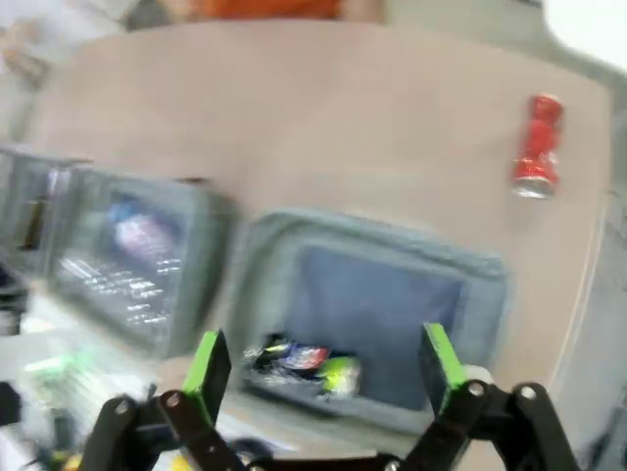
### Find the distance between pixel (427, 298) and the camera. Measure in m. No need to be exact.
0.39 m.

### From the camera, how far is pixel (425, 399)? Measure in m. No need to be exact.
0.37 m.

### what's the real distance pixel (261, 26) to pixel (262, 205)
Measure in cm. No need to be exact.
32 cm.

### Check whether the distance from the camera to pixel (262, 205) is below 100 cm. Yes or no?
Yes.

